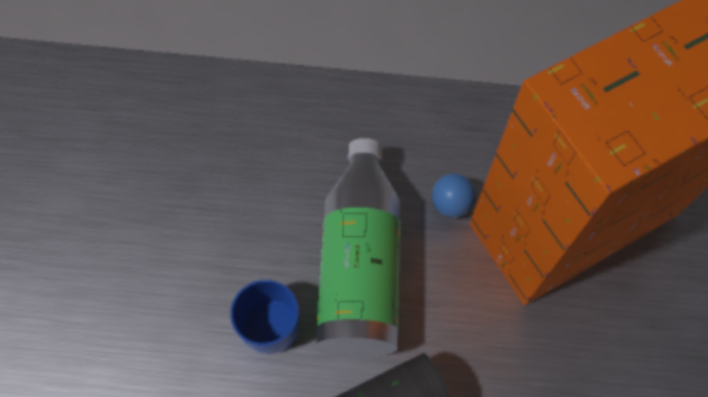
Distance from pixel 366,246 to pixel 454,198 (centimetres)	10.0 cm
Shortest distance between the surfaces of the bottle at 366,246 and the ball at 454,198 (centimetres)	3.3 cm
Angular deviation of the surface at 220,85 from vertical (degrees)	90°
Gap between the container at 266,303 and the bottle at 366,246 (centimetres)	1.5 cm
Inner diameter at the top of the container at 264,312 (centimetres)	5.1 cm
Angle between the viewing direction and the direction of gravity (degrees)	23°
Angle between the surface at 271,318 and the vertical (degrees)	90°
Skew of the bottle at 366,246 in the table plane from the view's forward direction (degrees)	3°
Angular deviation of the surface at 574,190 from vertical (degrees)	0°
